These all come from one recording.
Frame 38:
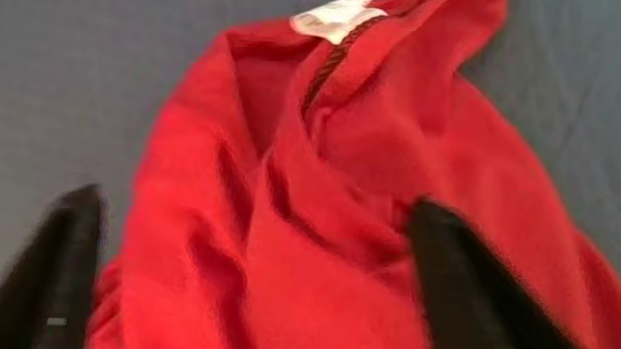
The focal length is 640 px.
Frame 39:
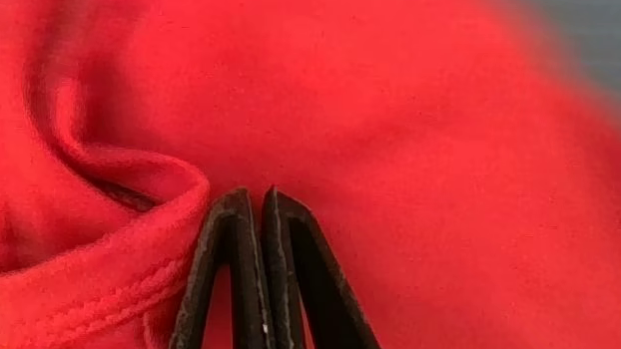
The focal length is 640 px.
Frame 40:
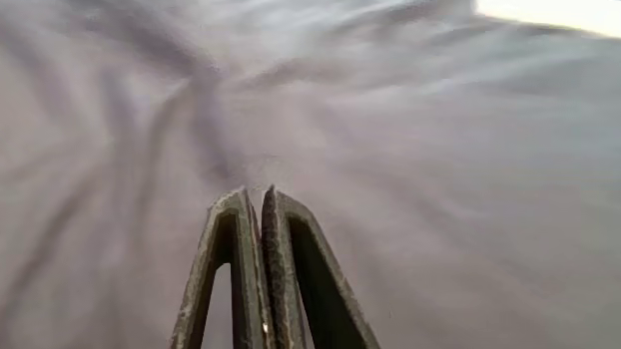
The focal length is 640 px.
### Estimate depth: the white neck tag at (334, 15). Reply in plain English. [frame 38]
From where the picture was taken, the white neck tag at (334, 15) is about 23.0 cm away.

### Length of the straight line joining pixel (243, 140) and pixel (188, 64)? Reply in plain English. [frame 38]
The distance of pixel (243, 140) from pixel (188, 64) is about 5.4 cm.

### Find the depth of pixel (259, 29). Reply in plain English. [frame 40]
The z-distance from the camera to pixel (259, 29) is 49.5 cm.

